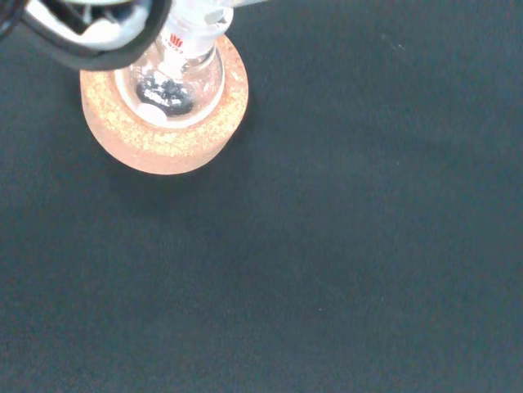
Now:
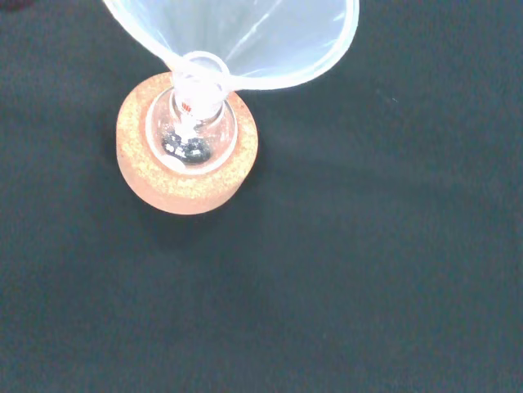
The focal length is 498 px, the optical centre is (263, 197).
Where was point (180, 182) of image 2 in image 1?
[157, 136]
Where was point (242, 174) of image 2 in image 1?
[230, 129]
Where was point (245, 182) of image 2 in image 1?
[233, 138]
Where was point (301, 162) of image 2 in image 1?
[296, 116]
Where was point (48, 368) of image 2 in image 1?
[5, 349]
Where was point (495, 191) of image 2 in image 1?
[507, 150]
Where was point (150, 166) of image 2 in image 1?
[121, 117]
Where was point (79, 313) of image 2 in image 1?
[41, 287]
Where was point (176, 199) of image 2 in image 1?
[153, 156]
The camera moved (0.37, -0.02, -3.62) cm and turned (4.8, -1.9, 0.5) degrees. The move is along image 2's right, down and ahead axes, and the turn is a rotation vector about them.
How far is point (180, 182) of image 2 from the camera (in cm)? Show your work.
In image 1: (157, 136)
Lens distortion: small
Corrected for the turn = (157, 136) rotated by (-4.8, 1.9, -0.5) degrees = (174, 179)
Shift in x = 174 - 180 = -6 px, too small to triangulate
Depth by eye ≈ 26.8 cm
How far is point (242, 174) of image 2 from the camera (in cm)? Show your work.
In image 1: (230, 129)
Lens distortion: small
Corrected for the turn = (230, 129) rotated by (-4.8, 1.9, -0.5) degrees = (246, 171)
Shift in x = 246 - 242 = 4 px, too small to triangulate
Depth by eye ≈ 27.9 cm
